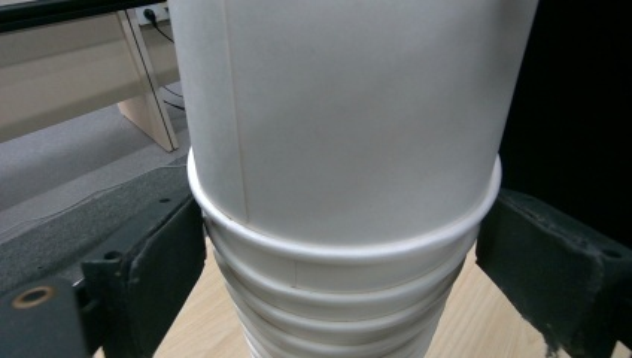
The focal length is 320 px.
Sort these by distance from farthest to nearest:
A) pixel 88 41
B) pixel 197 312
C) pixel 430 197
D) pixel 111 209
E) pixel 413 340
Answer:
pixel 111 209
pixel 88 41
pixel 197 312
pixel 413 340
pixel 430 197

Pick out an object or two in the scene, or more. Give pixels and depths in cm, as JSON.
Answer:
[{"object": "top cup", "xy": [351, 112], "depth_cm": 5.1}]

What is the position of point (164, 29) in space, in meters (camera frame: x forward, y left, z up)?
(1.344, 0.633, 0.628)

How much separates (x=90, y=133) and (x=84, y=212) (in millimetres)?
620

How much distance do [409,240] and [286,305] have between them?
0.109ft

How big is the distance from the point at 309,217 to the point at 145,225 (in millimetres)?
38

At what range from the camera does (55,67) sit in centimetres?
112.4

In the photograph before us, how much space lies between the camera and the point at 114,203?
1.364 metres

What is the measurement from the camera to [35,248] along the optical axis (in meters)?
1.178

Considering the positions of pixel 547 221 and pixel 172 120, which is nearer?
pixel 547 221

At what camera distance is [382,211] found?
0.062 metres

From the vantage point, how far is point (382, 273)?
0.069 metres

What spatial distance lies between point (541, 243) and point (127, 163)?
1.782m

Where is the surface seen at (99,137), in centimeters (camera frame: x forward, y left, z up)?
(170.3, 115.0, 21.9)

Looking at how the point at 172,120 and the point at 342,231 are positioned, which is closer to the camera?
the point at 342,231

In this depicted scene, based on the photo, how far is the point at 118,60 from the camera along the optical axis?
127.7cm

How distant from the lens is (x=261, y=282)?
0.074 m

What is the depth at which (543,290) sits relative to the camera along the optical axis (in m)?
0.073
